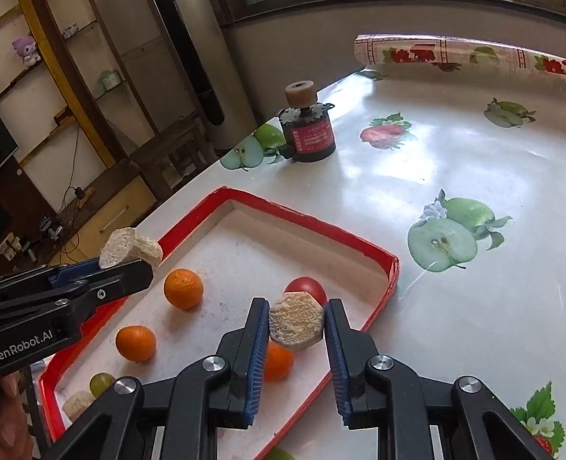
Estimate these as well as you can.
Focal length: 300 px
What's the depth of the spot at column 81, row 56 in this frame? The camera is separated from the spot at column 81, row 56 by 1.289m.
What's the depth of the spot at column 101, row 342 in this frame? The camera is separated from the spot at column 101, row 342 by 0.245m.
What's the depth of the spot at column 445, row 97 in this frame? The camera is separated from the spot at column 445, row 97 by 0.374m.
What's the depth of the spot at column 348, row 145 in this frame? The camera is separated from the spot at column 348, row 145 by 0.350m.
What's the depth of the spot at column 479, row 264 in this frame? The camera is separated from the spot at column 479, row 264 by 0.191m.
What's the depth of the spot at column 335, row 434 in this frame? The camera is separated from the spot at column 335, row 434 by 0.147m.
